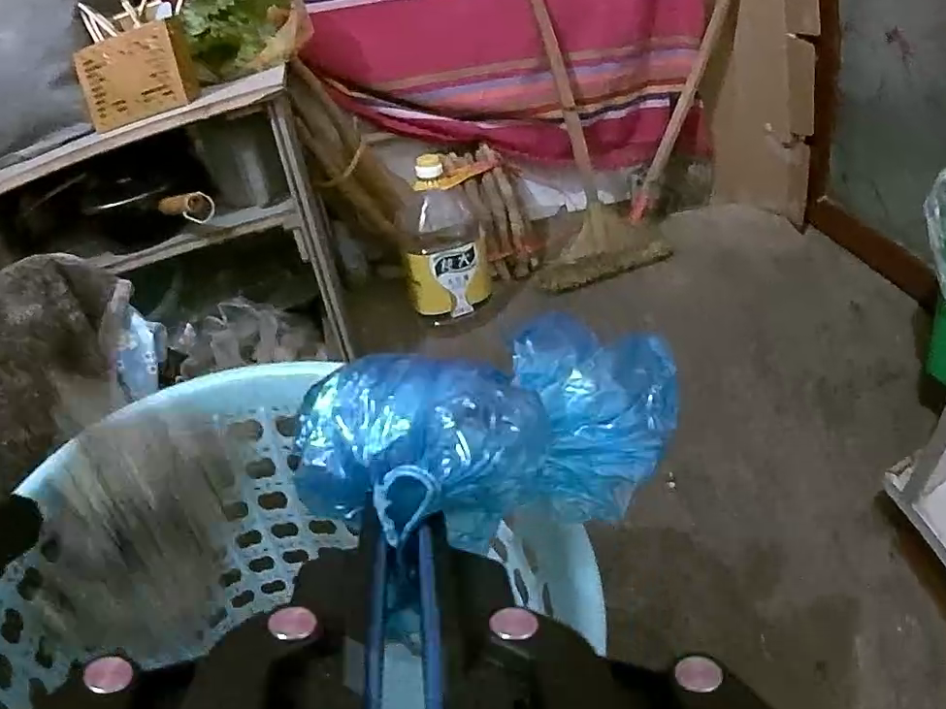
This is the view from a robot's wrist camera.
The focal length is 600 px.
Q1. How wide is the crinkled blue plastic bag at (x=408, y=431), so I know how far to open the claw?
(A) 104 mm
(B) 53 mm
(C) 203 mm
A1. (B)

Q2. What distance separates the crinkled blue plastic bag at (x=408, y=431) from the camera?
(A) 62 mm
(B) 122 mm
A2. (B)

